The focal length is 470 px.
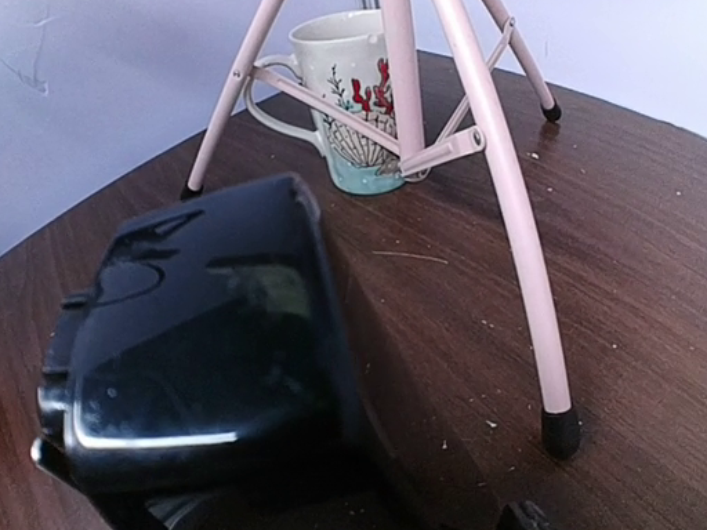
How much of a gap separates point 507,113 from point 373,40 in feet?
0.76

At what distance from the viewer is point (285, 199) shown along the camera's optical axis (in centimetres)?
5.3

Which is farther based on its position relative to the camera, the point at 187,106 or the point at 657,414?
the point at 187,106

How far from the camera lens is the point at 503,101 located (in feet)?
1.63

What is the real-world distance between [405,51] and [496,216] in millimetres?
145

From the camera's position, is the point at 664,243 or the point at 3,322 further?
the point at 3,322

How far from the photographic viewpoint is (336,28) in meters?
0.36

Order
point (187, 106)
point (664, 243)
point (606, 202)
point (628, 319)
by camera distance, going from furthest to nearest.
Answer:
point (187, 106)
point (606, 202)
point (664, 243)
point (628, 319)

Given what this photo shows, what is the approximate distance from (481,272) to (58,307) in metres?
0.35

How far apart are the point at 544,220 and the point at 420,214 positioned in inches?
3.84

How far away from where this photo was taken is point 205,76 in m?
0.60

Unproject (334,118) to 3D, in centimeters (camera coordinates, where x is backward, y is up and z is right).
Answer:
(-34.1, 11.0, -1.4)

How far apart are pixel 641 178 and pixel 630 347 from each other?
193mm

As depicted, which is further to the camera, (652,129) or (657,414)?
(652,129)

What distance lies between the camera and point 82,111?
50.3cm

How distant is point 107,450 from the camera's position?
32 millimetres

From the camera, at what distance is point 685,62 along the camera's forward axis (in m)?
0.38

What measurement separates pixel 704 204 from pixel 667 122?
160 mm

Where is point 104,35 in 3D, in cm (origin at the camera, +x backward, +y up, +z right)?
(-47.7, 28.8, -30.5)

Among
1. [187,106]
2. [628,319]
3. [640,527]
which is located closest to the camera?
[640,527]

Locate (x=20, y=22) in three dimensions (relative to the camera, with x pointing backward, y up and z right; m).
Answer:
(-0.399, 0.287, -0.384)

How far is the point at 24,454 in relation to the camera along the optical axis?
0.25 meters

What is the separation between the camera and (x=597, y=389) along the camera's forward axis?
23.1cm
